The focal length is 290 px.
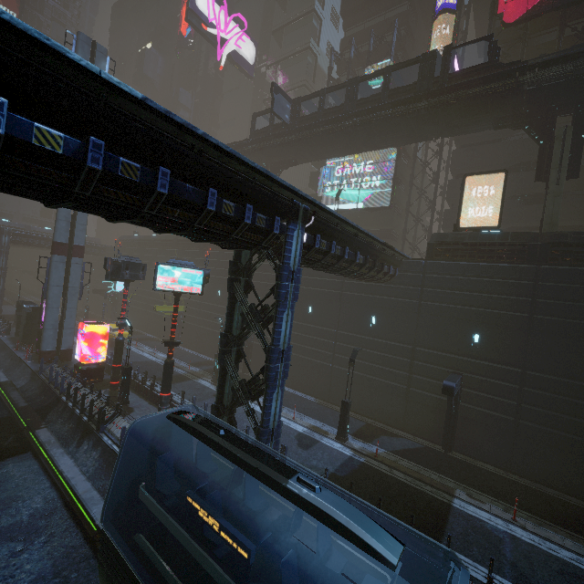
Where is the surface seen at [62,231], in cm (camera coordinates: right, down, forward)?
(-1887, -499, 2402)

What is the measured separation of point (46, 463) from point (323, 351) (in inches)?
708

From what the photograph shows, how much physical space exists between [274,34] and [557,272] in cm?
6018

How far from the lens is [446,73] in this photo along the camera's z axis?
20547 mm

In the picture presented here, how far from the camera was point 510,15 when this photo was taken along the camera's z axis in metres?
25.7

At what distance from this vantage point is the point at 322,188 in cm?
3784

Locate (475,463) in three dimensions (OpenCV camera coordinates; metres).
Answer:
(10.89, 10.13, 17.30)

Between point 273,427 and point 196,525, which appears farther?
point 273,427

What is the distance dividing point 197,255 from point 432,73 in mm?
28167

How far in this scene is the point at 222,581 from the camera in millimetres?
5371

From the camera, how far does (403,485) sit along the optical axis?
14.3 m

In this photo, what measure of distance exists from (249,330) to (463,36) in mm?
43720

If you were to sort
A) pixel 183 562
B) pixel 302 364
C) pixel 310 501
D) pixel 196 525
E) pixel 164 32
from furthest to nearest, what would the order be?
pixel 164 32 > pixel 302 364 > pixel 183 562 > pixel 196 525 > pixel 310 501

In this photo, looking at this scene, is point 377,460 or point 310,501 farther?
point 377,460

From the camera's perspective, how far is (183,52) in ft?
223

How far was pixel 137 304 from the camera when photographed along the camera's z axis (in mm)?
43062

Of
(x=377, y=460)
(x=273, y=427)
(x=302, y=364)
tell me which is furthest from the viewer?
(x=302, y=364)

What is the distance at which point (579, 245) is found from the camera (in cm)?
1595

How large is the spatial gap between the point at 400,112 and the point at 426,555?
26.4 m

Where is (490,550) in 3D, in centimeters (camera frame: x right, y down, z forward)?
(752, 980, 1106)

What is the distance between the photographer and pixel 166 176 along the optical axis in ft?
21.4

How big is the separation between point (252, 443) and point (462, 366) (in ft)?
44.4

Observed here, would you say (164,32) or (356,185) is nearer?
(356,185)
